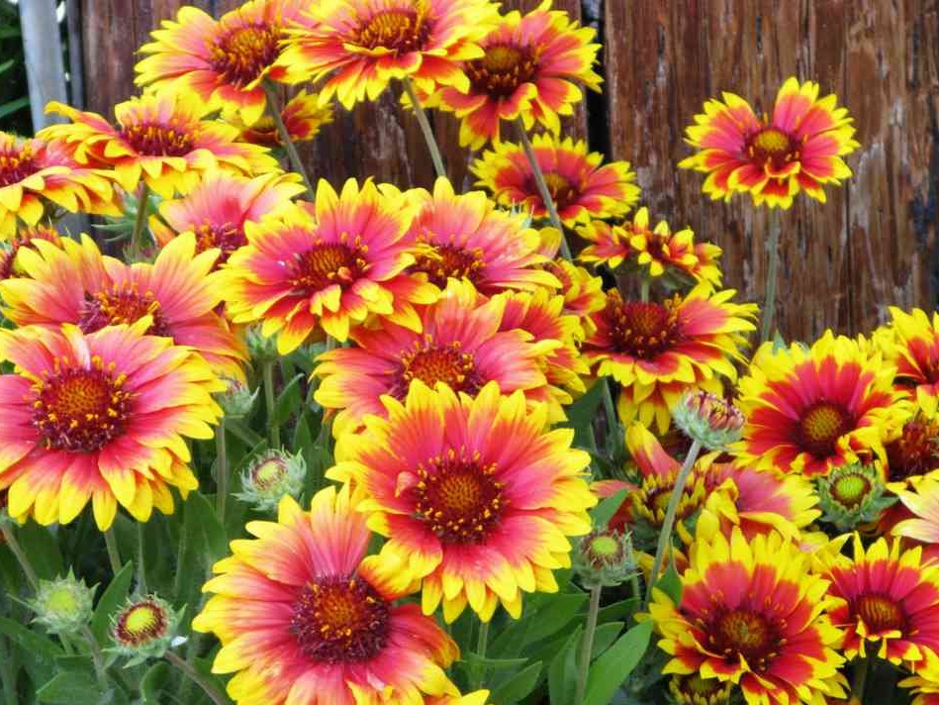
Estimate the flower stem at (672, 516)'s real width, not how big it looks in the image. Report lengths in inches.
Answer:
0.1 in
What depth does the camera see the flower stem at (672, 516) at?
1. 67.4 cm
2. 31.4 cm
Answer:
1.
